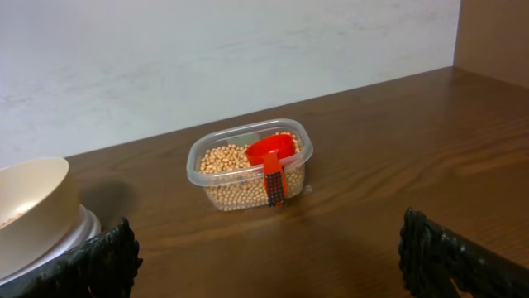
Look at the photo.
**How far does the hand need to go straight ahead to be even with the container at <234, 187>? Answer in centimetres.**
About 20.3 centimetres, forward only.

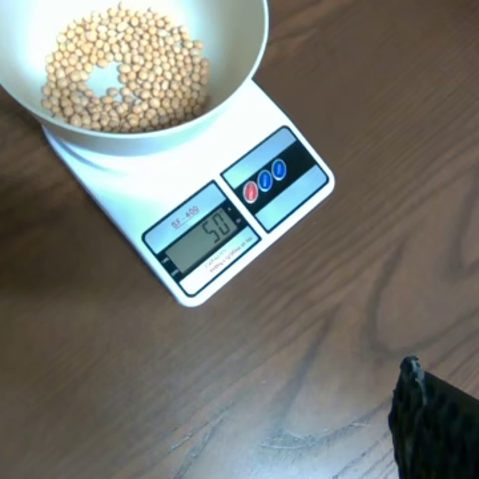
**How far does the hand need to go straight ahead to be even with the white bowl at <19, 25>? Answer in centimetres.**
About 23.0 centimetres, forward only.

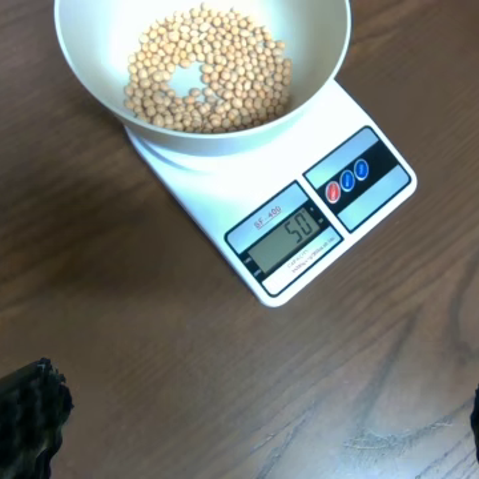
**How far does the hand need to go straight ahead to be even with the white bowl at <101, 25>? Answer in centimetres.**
About 23.0 centimetres, forward only.

